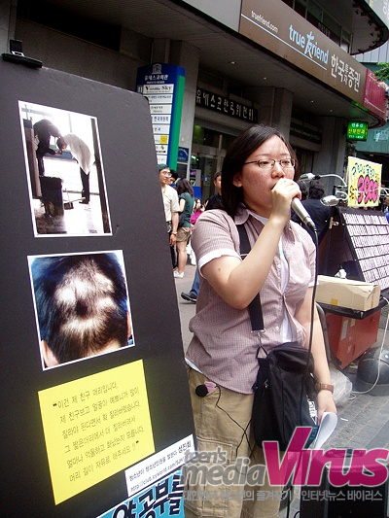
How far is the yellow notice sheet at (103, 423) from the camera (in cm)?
128.4
